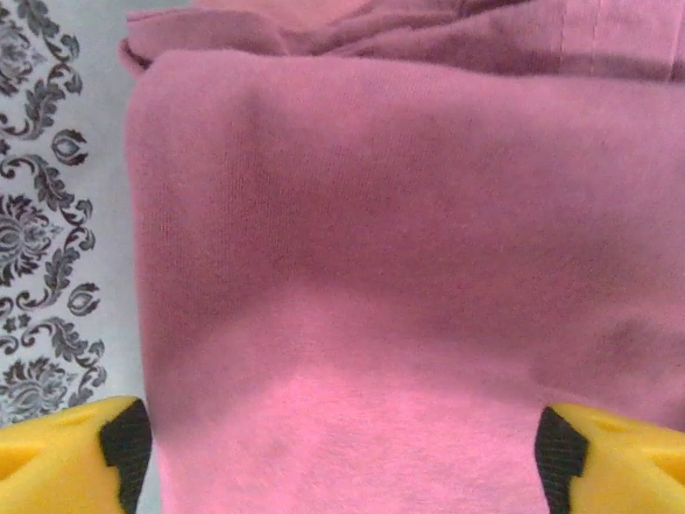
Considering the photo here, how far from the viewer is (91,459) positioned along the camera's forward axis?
0.075m

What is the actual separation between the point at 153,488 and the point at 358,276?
0.179 meters

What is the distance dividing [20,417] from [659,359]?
20.7cm

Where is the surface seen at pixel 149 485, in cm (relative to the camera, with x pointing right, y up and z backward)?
(-9.4, -11.1, -22.1)

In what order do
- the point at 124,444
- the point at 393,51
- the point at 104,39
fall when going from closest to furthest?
the point at 124,444, the point at 393,51, the point at 104,39

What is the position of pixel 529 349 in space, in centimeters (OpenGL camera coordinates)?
(5.2, -2.5, -12.7)

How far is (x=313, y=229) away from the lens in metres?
0.110

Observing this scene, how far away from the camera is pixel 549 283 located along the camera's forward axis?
4.66 inches

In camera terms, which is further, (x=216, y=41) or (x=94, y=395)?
(x=94, y=395)

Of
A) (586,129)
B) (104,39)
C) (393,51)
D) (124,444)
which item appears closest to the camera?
(124,444)

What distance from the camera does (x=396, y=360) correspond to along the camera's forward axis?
12.6 centimetres

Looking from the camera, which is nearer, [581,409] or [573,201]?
[581,409]

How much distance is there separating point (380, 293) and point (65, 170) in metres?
0.128

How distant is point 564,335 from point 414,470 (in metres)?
0.059

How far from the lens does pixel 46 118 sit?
157mm

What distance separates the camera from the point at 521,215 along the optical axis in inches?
4.36

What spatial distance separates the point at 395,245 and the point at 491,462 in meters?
0.075

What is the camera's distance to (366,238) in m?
0.113

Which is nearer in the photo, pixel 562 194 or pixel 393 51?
pixel 562 194

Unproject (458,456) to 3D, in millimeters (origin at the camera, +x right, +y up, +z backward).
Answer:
(35, -59, -137)

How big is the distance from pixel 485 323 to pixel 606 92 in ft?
0.213

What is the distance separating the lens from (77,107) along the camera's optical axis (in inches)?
6.62

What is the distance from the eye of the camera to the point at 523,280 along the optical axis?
118 millimetres
